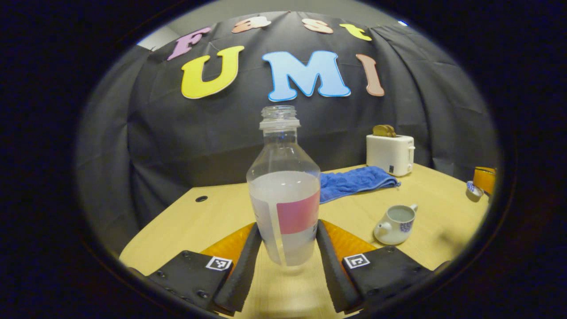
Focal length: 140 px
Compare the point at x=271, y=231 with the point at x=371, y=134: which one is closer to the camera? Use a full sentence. Of the point at x=271, y=231 and the point at x=371, y=134, the lower depth value goes to the point at x=271, y=231.
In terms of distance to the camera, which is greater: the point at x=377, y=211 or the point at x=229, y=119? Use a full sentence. Measured from the camera, the farther of the point at x=377, y=211 and the point at x=229, y=119 is the point at x=229, y=119.
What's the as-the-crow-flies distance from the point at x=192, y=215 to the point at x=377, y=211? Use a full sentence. The estimated distance from the point at x=377, y=211 to the point at x=192, y=215 is 22.5 inches.
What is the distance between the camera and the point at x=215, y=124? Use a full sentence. The distance from the camera to the point at x=215, y=124 is 21.3 inches.
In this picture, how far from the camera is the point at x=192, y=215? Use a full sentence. The camera sees the point at x=192, y=215 at a depth of 15.4 inches.
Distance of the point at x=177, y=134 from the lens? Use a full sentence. In camera coordinates, the point at x=177, y=134 has a depth of 20.9 inches.
